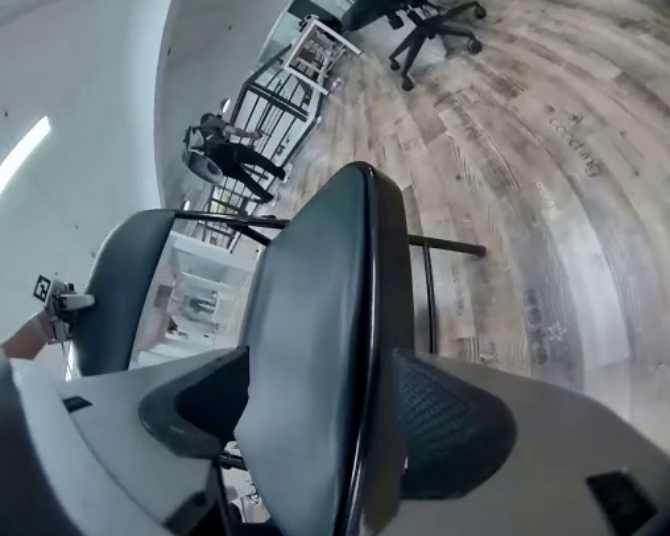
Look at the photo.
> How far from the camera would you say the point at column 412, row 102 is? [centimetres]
75.8 centimetres.
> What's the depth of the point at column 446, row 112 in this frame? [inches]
23.0 inches.
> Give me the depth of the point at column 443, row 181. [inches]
21.9 inches.
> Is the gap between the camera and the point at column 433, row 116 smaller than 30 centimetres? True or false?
False.
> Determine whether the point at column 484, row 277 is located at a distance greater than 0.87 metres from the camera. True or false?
False.
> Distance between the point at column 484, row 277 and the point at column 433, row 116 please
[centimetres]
66.5 centimetres.
